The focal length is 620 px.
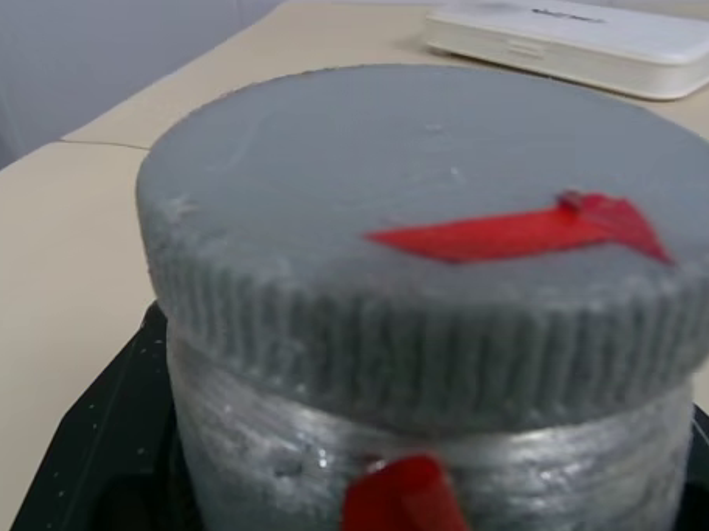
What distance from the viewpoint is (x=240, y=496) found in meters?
0.059

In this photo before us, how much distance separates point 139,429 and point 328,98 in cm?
4.0

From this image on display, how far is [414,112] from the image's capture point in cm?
6.5

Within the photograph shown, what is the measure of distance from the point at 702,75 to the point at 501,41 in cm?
13.9

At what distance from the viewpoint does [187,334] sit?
0.055m

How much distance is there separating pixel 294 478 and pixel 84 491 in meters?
0.020

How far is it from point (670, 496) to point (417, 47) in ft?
1.666

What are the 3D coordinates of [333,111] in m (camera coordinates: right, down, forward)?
(-0.002, -0.016, 0.065)

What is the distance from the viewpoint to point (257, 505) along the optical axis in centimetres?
5.8

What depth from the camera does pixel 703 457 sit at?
66 mm

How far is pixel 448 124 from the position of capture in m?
0.064

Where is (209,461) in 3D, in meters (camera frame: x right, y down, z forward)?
(-0.014, 0.019, 0.060)

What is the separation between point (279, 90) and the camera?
0.068 meters

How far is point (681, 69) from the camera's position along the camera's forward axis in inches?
15.46

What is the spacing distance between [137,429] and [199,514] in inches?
0.48

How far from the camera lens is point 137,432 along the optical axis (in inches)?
2.43

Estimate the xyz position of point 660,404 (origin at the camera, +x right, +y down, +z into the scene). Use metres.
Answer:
(0.029, 0.013, 0.060)
